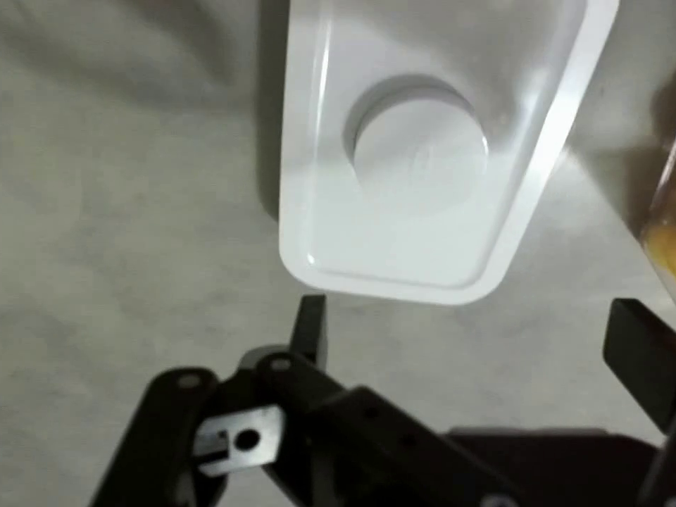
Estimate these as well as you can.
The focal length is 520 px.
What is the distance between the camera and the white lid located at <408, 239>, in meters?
Approx. 0.264 meters
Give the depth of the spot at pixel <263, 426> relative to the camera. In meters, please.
Approx. 0.115 meters
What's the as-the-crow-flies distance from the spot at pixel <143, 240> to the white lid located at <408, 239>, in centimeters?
Approx. 14.3 centimeters
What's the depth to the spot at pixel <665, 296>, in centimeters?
Approx. 28.0 centimeters
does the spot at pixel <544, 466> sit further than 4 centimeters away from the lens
Yes
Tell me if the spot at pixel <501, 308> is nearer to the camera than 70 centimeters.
Yes
